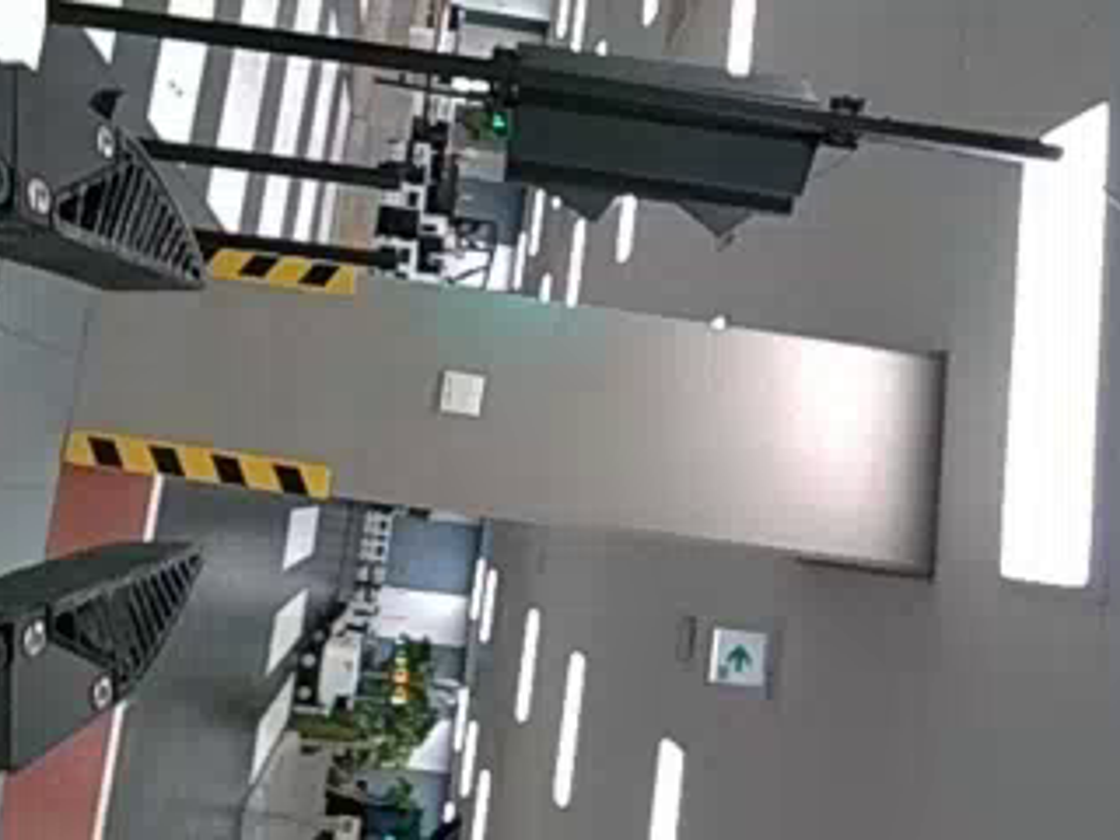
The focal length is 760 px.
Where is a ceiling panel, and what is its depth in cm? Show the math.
Pixel: (1058, 351)
Opposite edges: (1045, 582), (1063, 123)
Apparent span = sqrt((1063 - 1045)**2 + (582 - 123)**2) = 459 px
Actual span ~ 123.3 cm
Depth = focal length * actual span / apparent span = 760 * 123.3 / 459 = 204.2 cm
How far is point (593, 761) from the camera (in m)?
5.411
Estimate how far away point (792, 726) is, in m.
2.966
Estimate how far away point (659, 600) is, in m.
4.564
